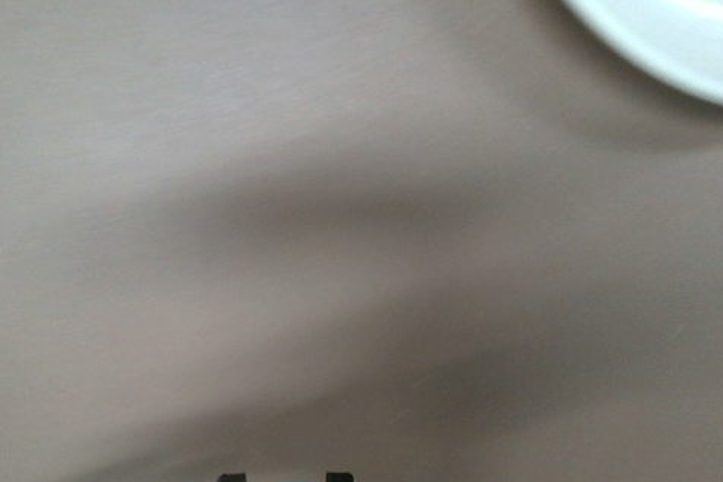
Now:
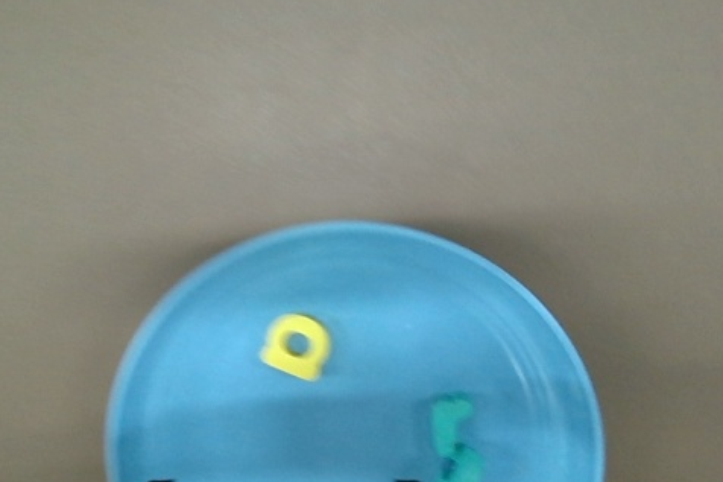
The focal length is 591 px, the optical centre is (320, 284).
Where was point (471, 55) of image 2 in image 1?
out of view
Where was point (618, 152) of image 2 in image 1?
out of view
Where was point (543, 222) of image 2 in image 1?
out of view
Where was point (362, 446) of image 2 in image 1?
out of view
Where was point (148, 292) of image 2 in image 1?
out of view
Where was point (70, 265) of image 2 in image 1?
out of view
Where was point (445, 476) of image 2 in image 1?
out of view
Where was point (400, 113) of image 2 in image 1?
out of view
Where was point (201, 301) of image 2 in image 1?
out of view
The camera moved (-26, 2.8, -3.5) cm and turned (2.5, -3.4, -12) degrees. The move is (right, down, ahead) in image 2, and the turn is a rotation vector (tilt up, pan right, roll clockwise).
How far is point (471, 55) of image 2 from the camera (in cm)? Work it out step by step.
Same point in image 1: out of view, so can't triangulate
Depth by eye ≈ 22.7 cm
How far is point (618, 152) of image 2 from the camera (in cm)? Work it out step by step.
Same point in image 1: out of view, so can't triangulate
Depth by eye ≈ 23.0 cm
